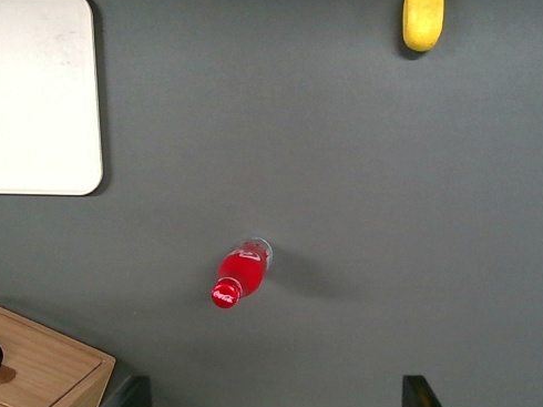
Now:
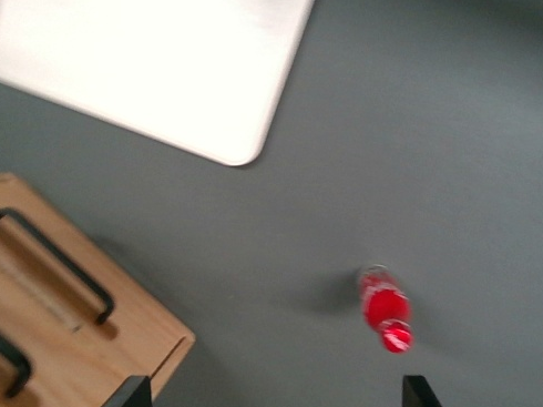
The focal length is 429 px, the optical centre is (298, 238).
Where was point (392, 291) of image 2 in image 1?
[241, 255]
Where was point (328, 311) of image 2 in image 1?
hidden
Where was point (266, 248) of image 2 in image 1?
[146, 258]
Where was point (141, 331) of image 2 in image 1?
[46, 367]
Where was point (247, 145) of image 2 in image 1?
[94, 171]
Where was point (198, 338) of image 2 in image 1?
[120, 360]
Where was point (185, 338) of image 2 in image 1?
[102, 363]
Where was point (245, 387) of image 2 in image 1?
[179, 391]
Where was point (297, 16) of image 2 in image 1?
[90, 43]
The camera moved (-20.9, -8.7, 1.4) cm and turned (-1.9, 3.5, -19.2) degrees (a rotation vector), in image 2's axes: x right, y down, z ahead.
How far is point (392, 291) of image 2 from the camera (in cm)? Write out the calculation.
In image 1: (241, 255)
Lens distortion: small
With the camera's turn undone = (241, 255) rotated by (1.9, -3.5, 19.2) degrees = (214, 217)
Shift in x = 214 - 392 = -178 px
Pixels from centre = 214 - 298 = -84 px
Depth = (focal length · move right - pixels from centre · move ahead) / shift = (429 · (-20.9) - (-84) · 1.4) / (-178) = (-8966.1 - (-117.6)) / (-178) = -8848.5 / (-178) = 49.7 cm
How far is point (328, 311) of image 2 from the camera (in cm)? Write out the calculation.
In image 1: hidden, so can't triangulate
Estimated depth ≈ 60.7 cm
